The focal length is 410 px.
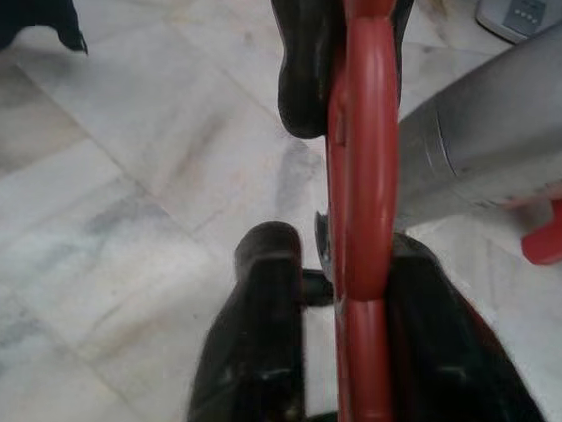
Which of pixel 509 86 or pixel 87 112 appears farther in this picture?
pixel 87 112

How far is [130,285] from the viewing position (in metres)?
0.749

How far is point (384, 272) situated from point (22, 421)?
814 millimetres

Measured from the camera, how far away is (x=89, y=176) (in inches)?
32.20

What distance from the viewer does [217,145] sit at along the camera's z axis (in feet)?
2.807

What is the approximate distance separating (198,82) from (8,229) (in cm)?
47.5

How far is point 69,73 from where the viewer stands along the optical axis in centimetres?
89.3

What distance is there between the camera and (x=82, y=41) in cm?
78.1

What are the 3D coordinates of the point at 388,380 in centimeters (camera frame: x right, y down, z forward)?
(1.7, 2.7, 6.4)

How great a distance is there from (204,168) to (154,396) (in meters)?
0.428

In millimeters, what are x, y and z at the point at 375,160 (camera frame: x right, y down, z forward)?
(15, -8, 61)

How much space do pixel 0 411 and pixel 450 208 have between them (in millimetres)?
765

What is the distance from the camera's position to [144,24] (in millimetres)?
934

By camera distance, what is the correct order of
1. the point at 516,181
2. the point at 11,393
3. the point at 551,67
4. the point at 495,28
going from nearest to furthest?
the point at 551,67 < the point at 516,181 < the point at 11,393 < the point at 495,28

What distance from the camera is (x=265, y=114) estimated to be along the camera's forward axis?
2.917 ft

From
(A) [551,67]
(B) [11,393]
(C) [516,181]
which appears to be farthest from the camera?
(B) [11,393]

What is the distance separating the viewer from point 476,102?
237 millimetres

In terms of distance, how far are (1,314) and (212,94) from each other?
577 millimetres

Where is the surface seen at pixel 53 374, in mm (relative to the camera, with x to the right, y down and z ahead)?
(-381, 274, 695)

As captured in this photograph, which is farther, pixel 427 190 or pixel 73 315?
pixel 73 315

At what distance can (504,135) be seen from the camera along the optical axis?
0.226 meters

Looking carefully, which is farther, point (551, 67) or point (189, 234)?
point (189, 234)
